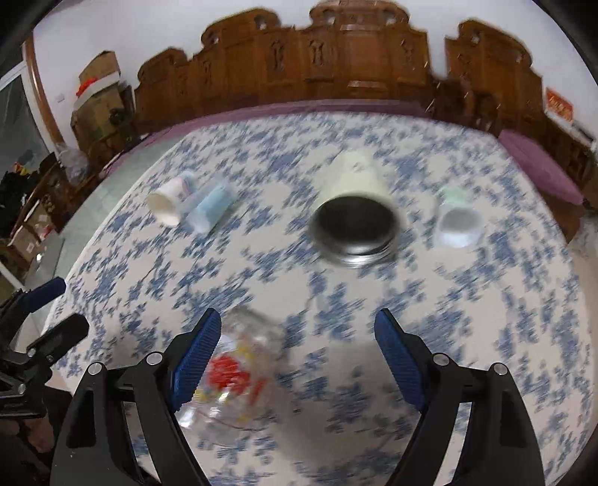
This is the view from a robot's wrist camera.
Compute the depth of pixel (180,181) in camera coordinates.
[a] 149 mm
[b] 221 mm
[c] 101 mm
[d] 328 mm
d
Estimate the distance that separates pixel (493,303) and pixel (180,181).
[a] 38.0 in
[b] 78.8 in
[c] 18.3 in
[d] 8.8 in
c
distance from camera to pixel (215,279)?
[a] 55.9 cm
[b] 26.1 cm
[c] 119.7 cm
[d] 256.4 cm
b
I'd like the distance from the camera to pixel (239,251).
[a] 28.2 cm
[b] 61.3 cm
a
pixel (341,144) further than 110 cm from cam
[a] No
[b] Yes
a
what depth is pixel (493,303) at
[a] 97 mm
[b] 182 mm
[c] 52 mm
b
